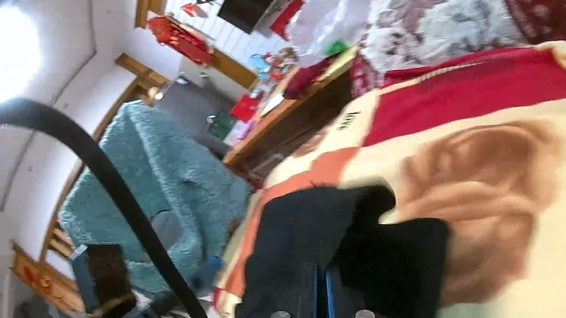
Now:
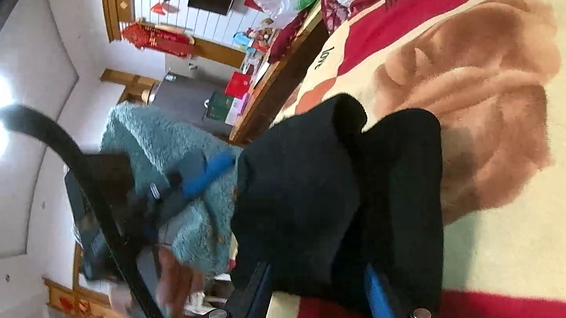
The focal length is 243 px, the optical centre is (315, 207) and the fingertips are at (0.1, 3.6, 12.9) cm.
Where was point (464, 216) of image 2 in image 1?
[452, 305]
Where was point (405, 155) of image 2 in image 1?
[416, 253]
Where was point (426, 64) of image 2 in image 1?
[449, 169]
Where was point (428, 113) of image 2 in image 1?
[444, 223]
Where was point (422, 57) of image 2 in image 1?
[447, 162]
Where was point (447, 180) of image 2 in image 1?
[445, 275]
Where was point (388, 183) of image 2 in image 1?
[396, 269]
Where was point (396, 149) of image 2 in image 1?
[410, 245]
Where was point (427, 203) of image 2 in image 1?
[426, 293]
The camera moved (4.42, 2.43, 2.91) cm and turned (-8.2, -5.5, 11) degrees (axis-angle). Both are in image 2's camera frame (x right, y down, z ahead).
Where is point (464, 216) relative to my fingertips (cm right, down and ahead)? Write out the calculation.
Same point in image 1: (452, 305)
Lens distortion: too large to triangulate
Depth by eye ≈ 11.4 cm
Right of the camera ≈ 8.1 cm
Down from the camera ≈ 0.5 cm
Offset = (right, down, depth) - fingertips = (8.1, 0.5, 11.4) - (0.1, 3.6, 12.9) = (8.0, -3.1, -1.5) cm
Between the fingers? no
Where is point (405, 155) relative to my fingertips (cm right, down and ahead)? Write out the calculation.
Same point in image 1: (416, 253)
Lens distortion: too large to triangulate
Depth by eye ≈ 12.5 cm
Right of the camera ≈ 4.9 cm
Down from the camera ≈ -2.8 cm
Offset = (right, down, depth) - fingertips = (4.9, -2.8, 12.5) - (0.1, 3.6, 12.9) = (4.8, -6.4, -0.4) cm
Between the fingers? no
